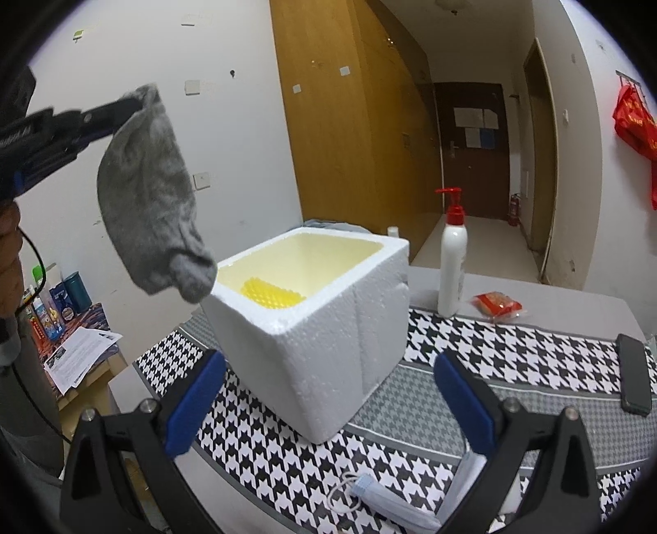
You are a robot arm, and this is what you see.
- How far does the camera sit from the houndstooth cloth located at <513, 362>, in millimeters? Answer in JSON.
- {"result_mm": 262}
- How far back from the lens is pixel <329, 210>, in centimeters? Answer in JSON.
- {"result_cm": 164.0}
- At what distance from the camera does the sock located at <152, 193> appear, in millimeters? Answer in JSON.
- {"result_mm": 137}
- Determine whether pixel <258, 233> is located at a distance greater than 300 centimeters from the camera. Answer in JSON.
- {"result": false}
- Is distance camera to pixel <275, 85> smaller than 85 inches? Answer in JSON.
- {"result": true}
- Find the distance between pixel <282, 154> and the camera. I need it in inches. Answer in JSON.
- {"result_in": 58.9}
